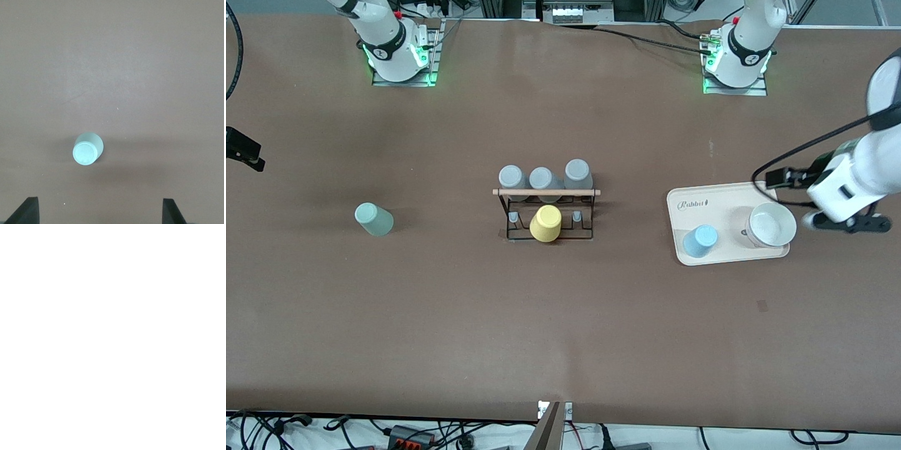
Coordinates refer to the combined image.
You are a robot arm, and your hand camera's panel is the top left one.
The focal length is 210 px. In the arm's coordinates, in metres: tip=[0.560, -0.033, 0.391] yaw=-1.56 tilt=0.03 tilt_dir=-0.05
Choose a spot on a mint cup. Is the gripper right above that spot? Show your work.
Mint cup: pixel (87, 150)
Spot straight below the gripper: (111, 137)
Gap right in the picture: about -0.051 m
Gap up in the picture: about -0.016 m
Picture right, in the arm's axes = (cos(yaw), sin(yaw)) = (cos(-1.56), sin(-1.56)) = (0.011, -1.000)
Picture up, in the arm's axes = (-sin(yaw), cos(yaw)) = (1.000, 0.011)
Move = gap right * picture right + gap up * picture up = -0.051 * (0.011, -1.000) + (-0.016) * (1.000, 0.011) = (-0.017, 0.051) m
Goal = tip + move = (0.560, -0.033) + (-0.017, 0.051) = (0.543, 0.018) m
Distance to move = sqrt((-0.017)^2 + 0.051^2) = 0.054 m
Lined up (within 0.02 m)? 0.054 >= 0.02, so no
